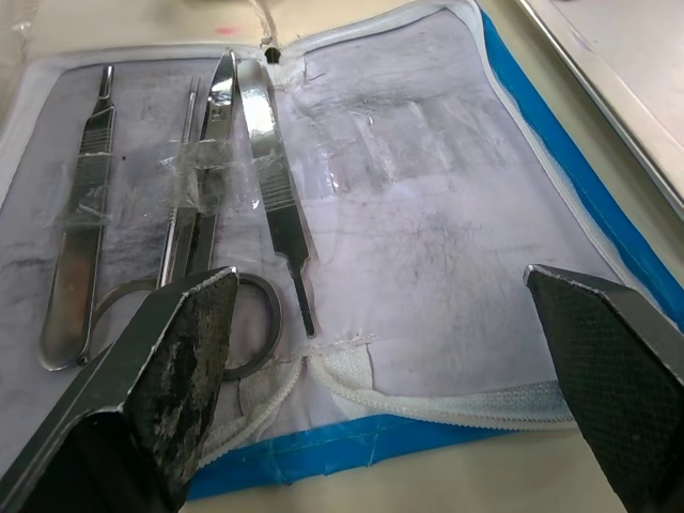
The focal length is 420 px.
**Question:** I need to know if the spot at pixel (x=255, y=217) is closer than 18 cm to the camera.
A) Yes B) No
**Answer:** A)

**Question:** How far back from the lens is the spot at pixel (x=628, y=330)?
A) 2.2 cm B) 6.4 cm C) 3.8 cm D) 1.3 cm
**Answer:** B)

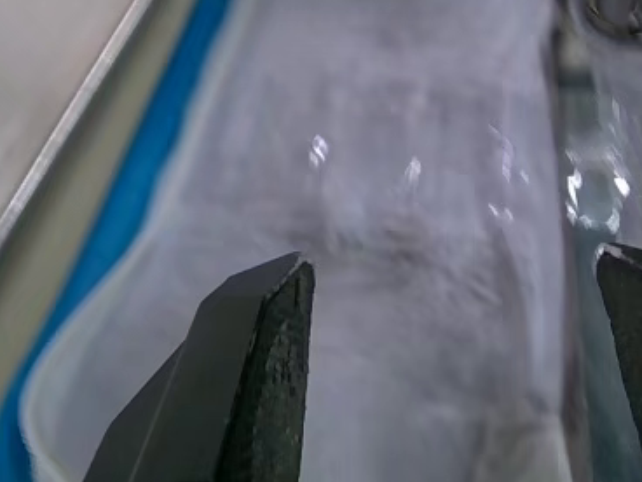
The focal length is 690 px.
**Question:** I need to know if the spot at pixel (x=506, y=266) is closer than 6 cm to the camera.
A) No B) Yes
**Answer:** A)

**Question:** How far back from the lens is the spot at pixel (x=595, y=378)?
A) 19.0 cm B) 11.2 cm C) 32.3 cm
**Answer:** B)

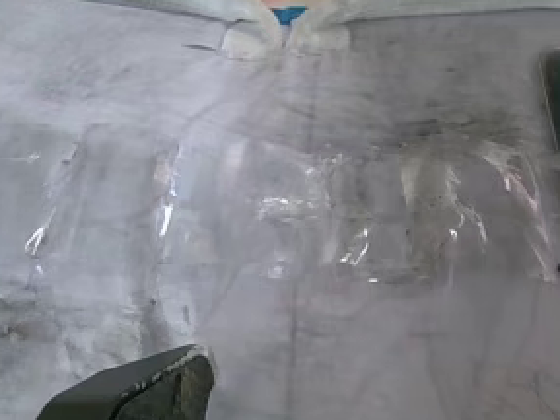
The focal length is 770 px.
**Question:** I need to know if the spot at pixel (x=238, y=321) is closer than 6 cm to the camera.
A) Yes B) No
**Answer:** B)

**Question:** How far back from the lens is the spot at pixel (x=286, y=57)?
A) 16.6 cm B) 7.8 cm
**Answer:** A)

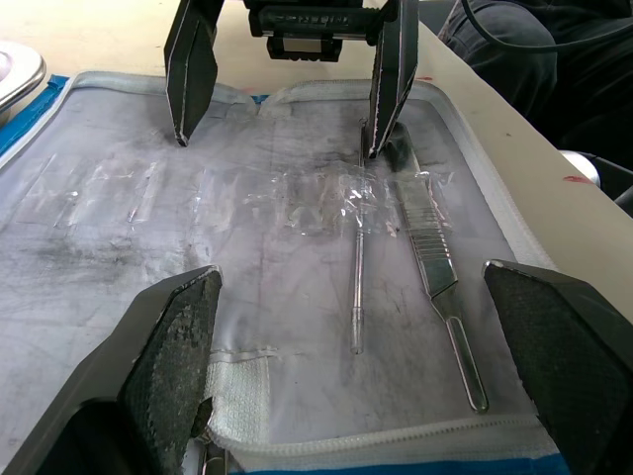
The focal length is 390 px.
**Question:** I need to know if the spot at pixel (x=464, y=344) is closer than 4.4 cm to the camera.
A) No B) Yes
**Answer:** A)

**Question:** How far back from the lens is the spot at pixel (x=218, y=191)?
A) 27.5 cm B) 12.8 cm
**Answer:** B)

